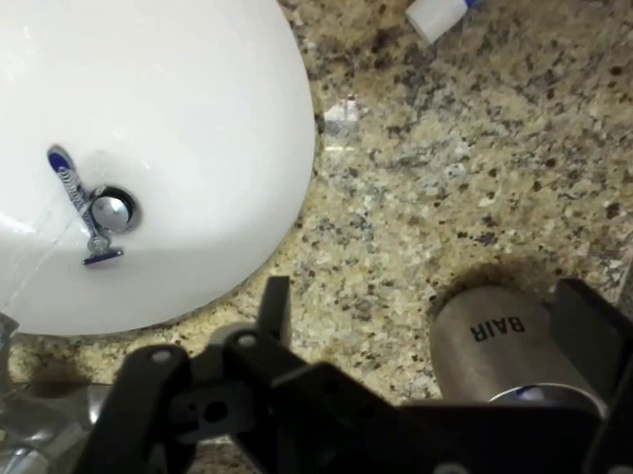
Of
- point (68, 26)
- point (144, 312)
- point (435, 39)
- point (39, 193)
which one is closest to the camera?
point (435, 39)

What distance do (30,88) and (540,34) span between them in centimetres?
30.0

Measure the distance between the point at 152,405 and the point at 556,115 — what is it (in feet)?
0.933

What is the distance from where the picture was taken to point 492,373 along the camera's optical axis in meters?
0.264

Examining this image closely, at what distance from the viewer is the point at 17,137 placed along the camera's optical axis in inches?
12.33

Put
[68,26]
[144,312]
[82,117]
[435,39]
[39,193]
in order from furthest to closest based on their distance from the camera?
[144,312]
[39,193]
[82,117]
[68,26]
[435,39]

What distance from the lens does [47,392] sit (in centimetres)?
40.0

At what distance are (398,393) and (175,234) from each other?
22.1cm

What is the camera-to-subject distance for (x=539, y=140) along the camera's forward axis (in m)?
0.296

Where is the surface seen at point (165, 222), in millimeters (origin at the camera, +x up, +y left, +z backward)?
(10, 104, -339)

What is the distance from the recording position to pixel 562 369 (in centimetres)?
25.8

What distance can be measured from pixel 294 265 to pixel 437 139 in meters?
0.133

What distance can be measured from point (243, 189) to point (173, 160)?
48mm

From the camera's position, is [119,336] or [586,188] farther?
[119,336]

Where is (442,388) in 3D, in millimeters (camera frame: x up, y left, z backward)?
(-97, -81, -306)

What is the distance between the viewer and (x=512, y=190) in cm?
31.2

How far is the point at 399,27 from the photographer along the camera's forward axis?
0.889 ft

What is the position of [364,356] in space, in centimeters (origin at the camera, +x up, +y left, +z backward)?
(-9.6, -3.9, -38.5)

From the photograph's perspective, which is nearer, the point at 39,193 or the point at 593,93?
the point at 593,93

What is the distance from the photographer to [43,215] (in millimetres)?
341

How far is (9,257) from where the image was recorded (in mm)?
361

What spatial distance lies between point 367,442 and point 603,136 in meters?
0.291

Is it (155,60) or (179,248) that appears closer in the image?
(155,60)
